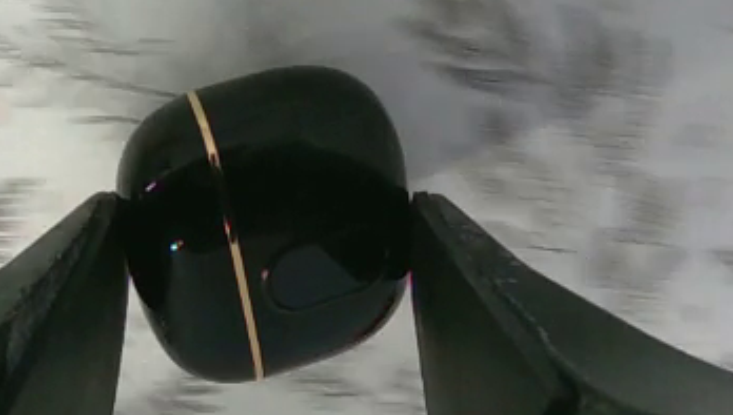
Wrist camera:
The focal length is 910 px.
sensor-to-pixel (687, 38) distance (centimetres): 14.6
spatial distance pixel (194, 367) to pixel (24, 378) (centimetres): 6.3
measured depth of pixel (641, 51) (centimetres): 14.7
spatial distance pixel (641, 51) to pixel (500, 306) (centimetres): 6.8
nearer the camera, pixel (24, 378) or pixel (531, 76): pixel (24, 378)
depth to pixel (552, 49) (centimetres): 14.6
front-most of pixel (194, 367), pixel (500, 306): pixel (500, 306)
